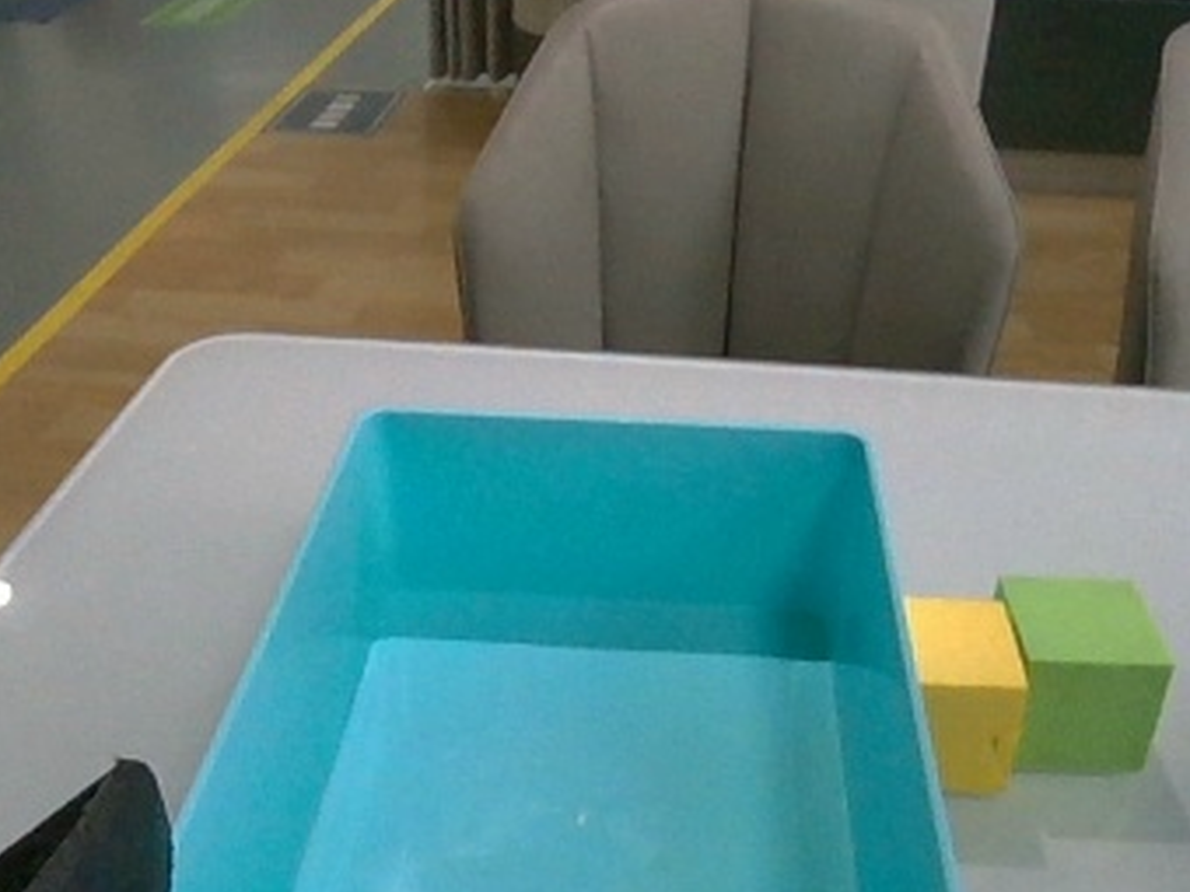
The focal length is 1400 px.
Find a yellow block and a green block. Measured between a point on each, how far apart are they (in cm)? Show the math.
Yellow block: pixel (964, 638), depth ≈ 58.0 cm
Green block: pixel (1097, 662), depth ≈ 56.5 cm
Difference in the image plane ≈ 5.1 cm
Depth difference = 58.0 − 56.5 = 1.5 cm
Straight-line distance = √(difference in the image plane² + depth difference²) = √(5.1² + 1.5²) = 5.3 cm
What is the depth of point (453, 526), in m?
0.68
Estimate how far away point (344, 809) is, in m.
0.58
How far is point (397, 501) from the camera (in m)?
0.68
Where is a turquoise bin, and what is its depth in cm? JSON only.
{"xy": [568, 865], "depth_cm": 55.4}
